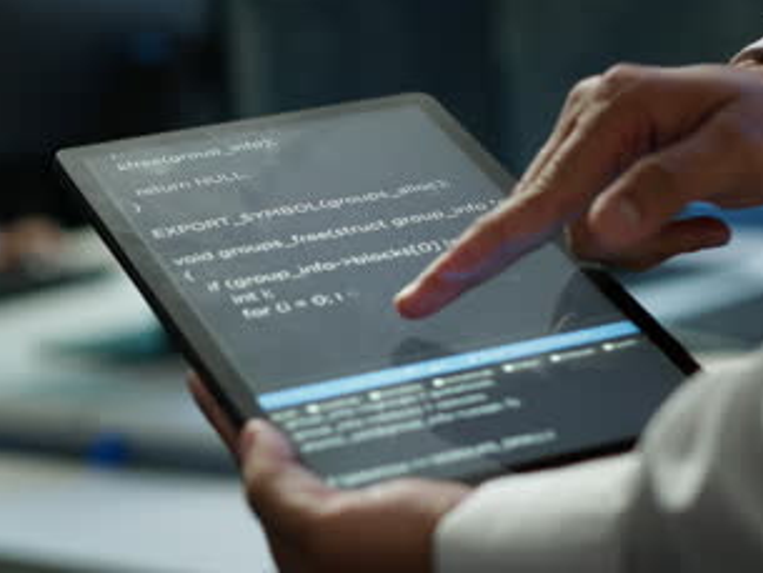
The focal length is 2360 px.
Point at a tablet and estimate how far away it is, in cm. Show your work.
Pixel: (333, 276)
Edge pixels: (63, 151), (644, 421)
Size in pixels = √((644 − 63)² + (421 − 151)²) = 641 px
Real size ≈ 25.0 cm
Distance from the camera = focal length × real size / size in pixels = 2360 × 25.0 / 641 = 92.0 cm
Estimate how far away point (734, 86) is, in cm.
97.0
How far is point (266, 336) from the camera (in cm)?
90.2
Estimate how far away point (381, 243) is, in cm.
95.2
